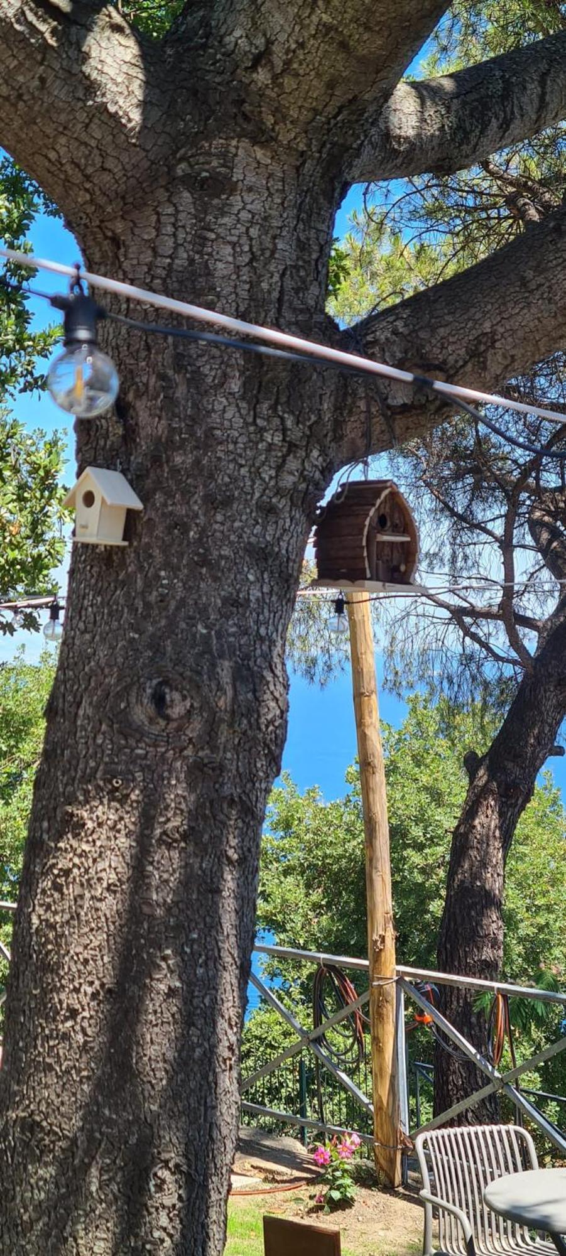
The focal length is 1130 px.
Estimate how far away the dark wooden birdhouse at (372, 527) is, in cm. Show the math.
Opposite edges: (366, 481), (366, 587)
True span ≈ 28.7 cm
Span in the image = 587 − 481 = 106 px
Depth = focal length × true span ÷ span in the image = 1130 × 28.7 ÷ 106 = 306.0 cm
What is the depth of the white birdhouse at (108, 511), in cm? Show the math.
Opposite edges: (103, 468), (103, 546)
True span ≈ 15.5 cm
Span in the image = 546 − 468 = 78 px
Depth = focal length × true span ÷ span in the image = 1130 × 15.5 ÷ 78 = 224.6 cm
